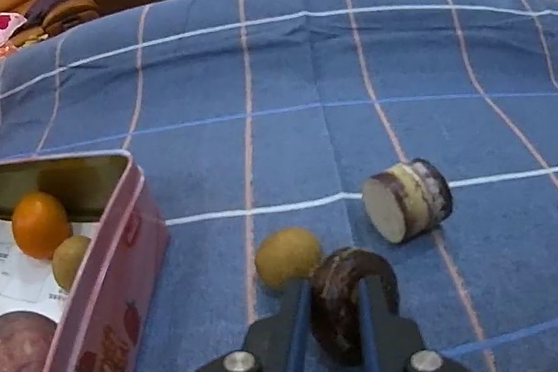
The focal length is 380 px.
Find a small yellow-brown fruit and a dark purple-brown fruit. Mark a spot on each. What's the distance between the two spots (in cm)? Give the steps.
Small yellow-brown fruit: at (287, 256), depth ≈ 14.9 cm
Dark purple-brown fruit: at (345, 308), depth ≈ 11.2 cm
Difference in the image plane ≈ 2.4 cm
Depth difference = 14.9 − 11.2 = 3.7 cm
Total distance = √(difference in the image plane² + depth difference²) = √(2.4² + 3.7²) = 4.4 cm
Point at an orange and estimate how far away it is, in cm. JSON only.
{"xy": [39, 223], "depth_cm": 15.1}
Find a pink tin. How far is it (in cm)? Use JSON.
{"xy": [107, 266], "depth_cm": 12.1}
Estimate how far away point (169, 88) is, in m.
0.273
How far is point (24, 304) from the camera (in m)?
0.143
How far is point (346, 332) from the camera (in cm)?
11.2
